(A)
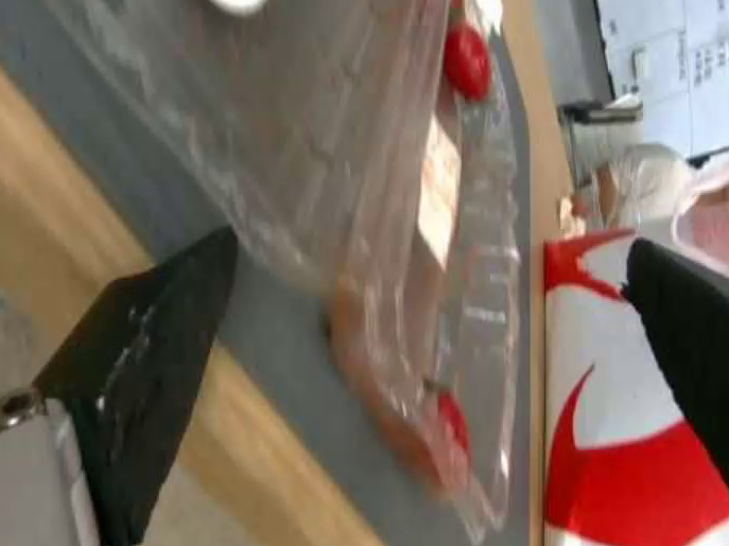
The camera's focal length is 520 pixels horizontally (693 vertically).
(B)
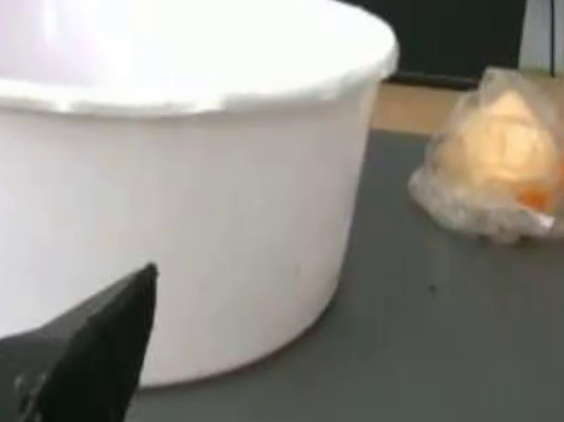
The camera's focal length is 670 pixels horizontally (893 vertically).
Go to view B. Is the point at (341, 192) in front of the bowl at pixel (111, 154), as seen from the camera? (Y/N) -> N
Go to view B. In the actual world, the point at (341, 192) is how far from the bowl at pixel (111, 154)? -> Somewhere around 9.3 centimetres.
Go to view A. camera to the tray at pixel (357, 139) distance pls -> Looks like 18.3 centimetres.
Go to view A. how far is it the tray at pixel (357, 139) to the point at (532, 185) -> I get 34.9 centimetres.
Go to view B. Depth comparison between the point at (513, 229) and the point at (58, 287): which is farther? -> The point at (513, 229) is the farther one.
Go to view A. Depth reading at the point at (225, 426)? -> The point at (225, 426) sits about 12.0 centimetres away.
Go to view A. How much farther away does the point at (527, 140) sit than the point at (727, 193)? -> That's about 17.7 centimetres.
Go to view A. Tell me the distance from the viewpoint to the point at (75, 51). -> Around 9.8 centimetres.
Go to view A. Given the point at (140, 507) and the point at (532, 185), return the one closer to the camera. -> Pretty sure it's the point at (140, 507).
